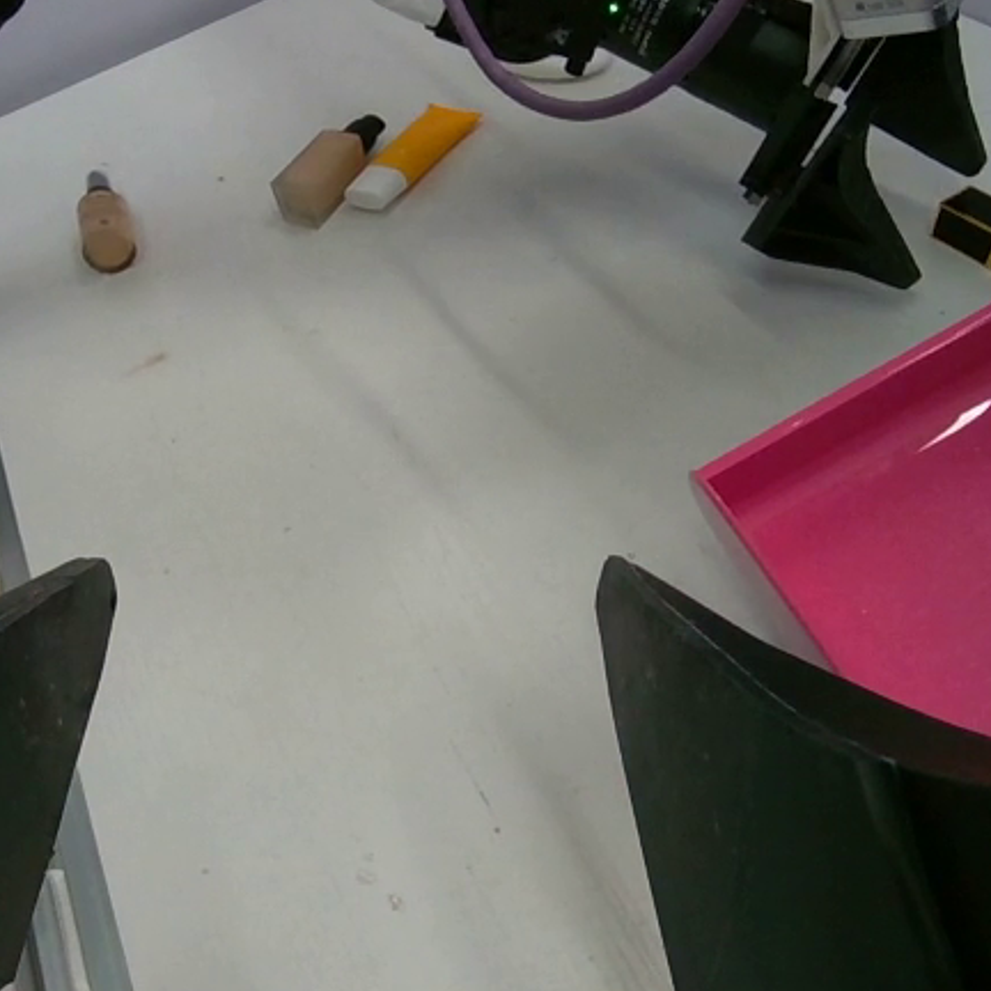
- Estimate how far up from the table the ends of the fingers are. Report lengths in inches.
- roughly 9.5 inches
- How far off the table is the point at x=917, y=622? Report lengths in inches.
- roughly 4.3 inches
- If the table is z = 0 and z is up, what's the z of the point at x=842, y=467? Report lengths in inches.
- roughly 4.7 inches
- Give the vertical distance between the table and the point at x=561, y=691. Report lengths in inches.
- roughly 0.0 inches
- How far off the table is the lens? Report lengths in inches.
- roughly 14.4 inches
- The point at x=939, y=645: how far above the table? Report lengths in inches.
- roughly 4.3 inches
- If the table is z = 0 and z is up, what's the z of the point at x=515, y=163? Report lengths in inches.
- roughly 0.0 inches
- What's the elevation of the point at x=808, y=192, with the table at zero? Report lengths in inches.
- roughly 3.0 inches
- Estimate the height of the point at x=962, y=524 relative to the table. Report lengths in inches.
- roughly 4.6 inches
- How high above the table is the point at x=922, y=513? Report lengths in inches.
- roughly 4.6 inches
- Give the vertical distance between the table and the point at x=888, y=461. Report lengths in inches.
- roughly 4.7 inches
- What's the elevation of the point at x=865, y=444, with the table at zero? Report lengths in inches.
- roughly 4.9 inches
